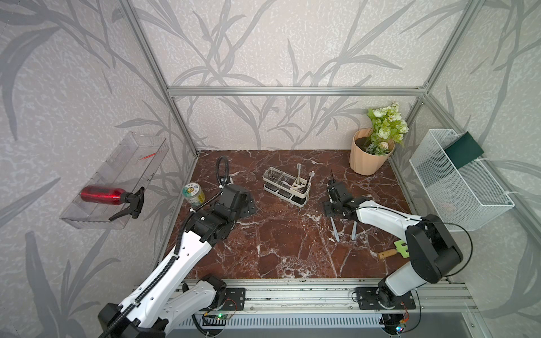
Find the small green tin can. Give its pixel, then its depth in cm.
(192, 193), 95.1 cm
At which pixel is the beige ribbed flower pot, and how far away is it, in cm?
(362, 162), 102.5 cm
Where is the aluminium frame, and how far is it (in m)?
(430, 104), 0.948 m
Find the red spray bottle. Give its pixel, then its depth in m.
(104, 195), 0.554 m
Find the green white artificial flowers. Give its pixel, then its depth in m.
(389, 129), 0.934 m
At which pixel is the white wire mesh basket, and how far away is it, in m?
(466, 200), 0.628 m
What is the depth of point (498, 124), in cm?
66.4
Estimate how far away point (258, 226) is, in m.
0.94
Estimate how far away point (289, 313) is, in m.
0.73
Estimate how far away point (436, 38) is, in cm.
81.5
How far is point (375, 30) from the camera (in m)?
0.80
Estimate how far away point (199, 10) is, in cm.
74.3
